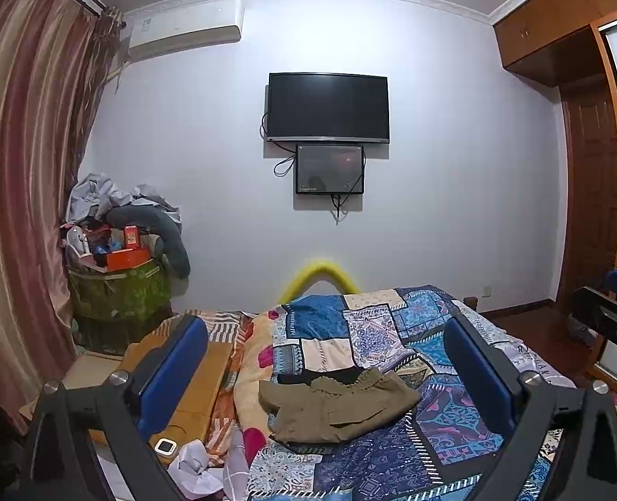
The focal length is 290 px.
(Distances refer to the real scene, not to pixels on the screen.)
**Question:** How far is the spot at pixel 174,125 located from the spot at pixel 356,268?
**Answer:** About 5 ft

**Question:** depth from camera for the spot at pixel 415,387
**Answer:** About 2 ft

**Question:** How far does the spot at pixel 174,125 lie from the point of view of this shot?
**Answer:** About 5 ft

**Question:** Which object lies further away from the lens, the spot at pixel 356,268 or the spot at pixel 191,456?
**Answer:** The spot at pixel 356,268

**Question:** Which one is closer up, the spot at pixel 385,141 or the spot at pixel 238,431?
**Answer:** The spot at pixel 238,431

